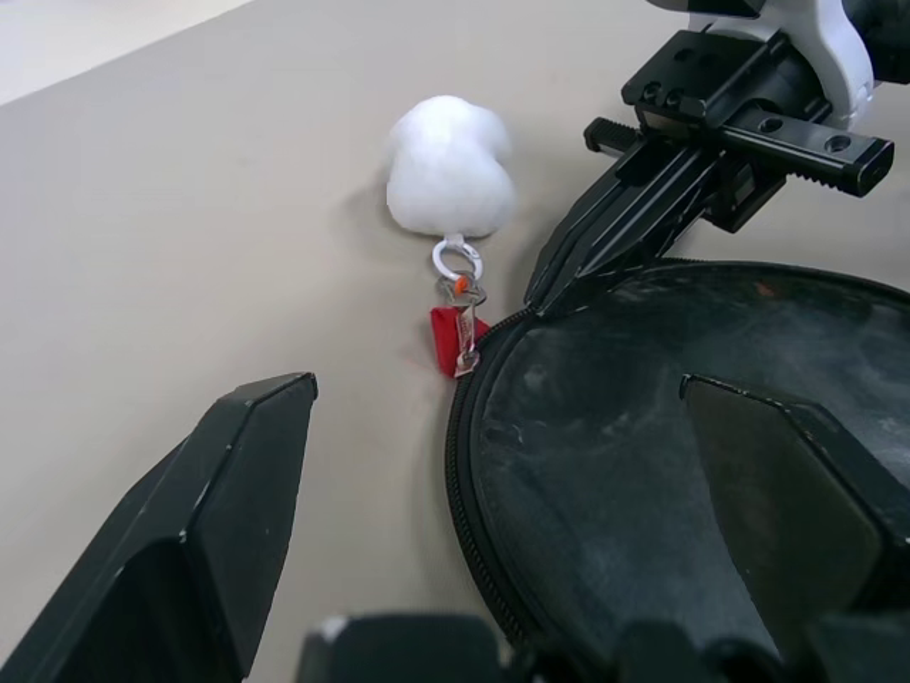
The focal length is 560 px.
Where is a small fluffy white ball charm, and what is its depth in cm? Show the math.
Position in the image: (450, 188)
Edge pixels: (449, 236), (456, 96)
Size in the image = sqrt((456 - 449)^2 + (236 - 96)^2) = 140 px
True size ≈ 6.0 cm
Distance = focal length * true size / size in the image = 560 * 6.0 / 140 = 24.0 cm
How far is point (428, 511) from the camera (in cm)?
16.7
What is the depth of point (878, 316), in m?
0.19
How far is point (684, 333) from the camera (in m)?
0.19
